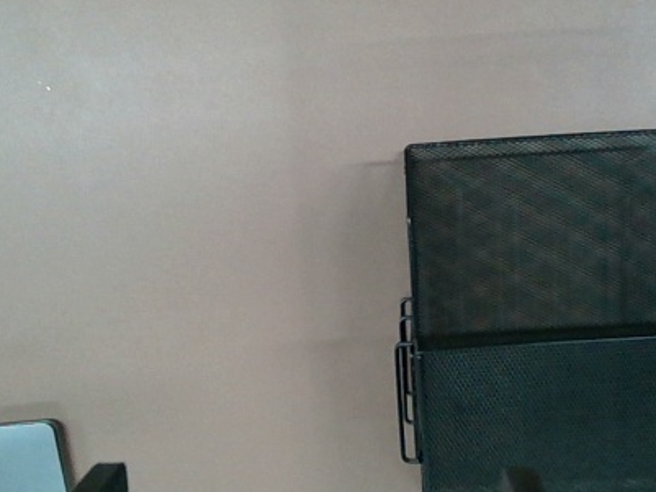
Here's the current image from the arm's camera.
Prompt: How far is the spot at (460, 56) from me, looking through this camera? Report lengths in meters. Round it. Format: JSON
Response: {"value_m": 0.53}

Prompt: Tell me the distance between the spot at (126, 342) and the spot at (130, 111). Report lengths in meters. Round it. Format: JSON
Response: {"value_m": 0.21}

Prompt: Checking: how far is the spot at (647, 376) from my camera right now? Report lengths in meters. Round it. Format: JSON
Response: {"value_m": 0.55}

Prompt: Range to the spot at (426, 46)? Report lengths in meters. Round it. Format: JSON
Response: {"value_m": 0.53}

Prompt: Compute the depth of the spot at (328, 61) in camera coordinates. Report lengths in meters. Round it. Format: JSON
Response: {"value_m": 0.54}

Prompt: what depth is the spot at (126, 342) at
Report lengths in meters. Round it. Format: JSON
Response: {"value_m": 0.60}

